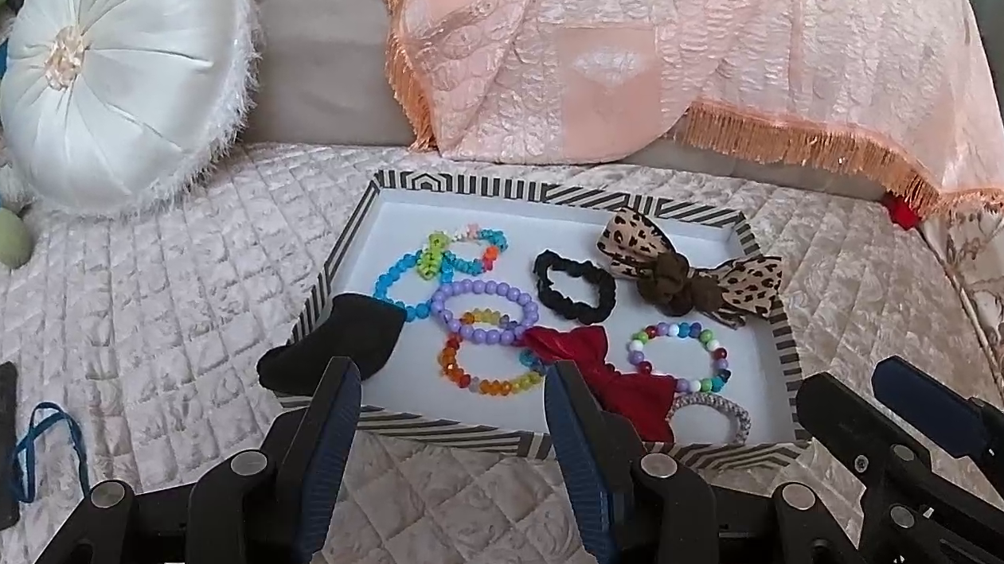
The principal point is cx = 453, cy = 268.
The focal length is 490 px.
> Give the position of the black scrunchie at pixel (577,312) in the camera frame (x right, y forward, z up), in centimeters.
[8.9, 33.4, -3.8]
